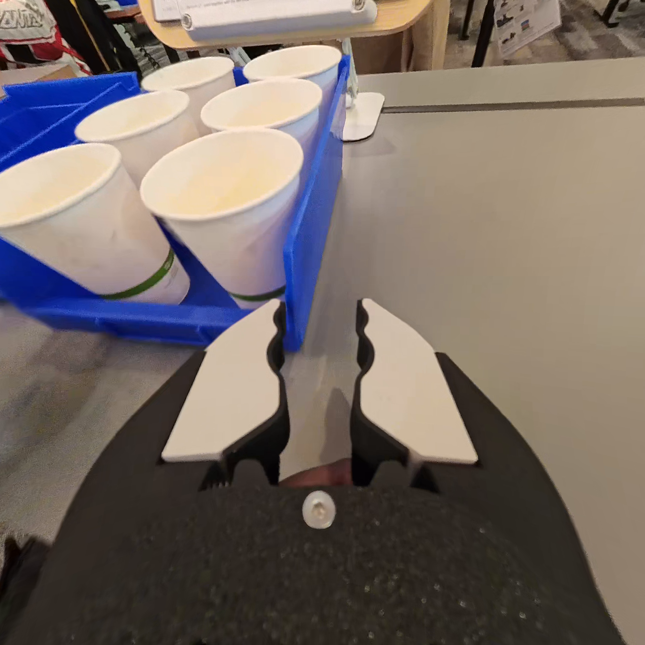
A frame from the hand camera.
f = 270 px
| camera depth of pixel (446,311) | 21 cm |
| pixel (23,54) z-depth | 79 cm |
| nearer the camera, pixel (563,405) or pixel (33,320) | Pixel (563,405) |
| depth to pixel (200,174) | 17 cm |
| pixel (44,500) depth from viewpoint | 17 cm |
| depth to pixel (601,203) | 26 cm |
